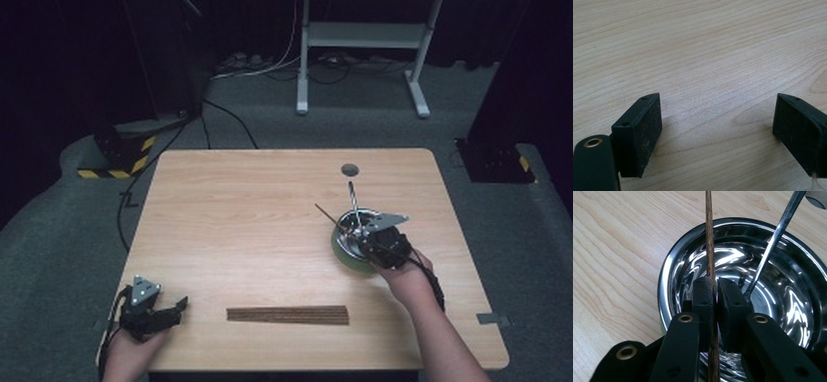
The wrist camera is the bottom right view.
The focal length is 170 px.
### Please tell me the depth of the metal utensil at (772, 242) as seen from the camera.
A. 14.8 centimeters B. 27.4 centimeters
A. 14.8 centimeters

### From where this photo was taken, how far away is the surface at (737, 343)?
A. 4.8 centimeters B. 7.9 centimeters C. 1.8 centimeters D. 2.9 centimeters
B. 7.9 centimeters

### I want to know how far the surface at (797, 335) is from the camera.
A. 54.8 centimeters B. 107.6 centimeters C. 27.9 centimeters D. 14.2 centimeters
D. 14.2 centimeters

